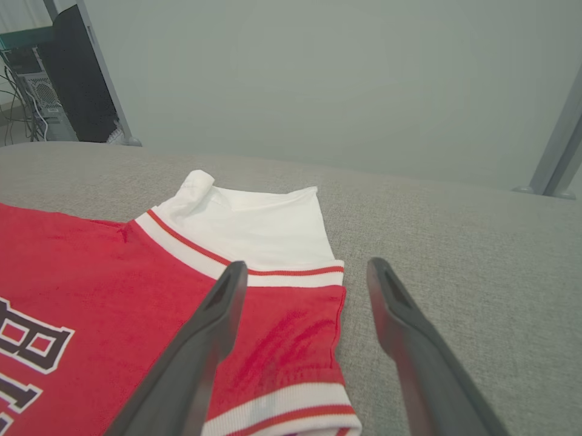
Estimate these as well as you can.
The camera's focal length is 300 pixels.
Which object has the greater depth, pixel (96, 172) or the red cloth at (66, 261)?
pixel (96, 172)

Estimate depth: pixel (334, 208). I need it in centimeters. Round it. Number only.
26

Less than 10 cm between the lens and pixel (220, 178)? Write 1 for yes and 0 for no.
0

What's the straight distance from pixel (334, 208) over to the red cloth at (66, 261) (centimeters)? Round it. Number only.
20

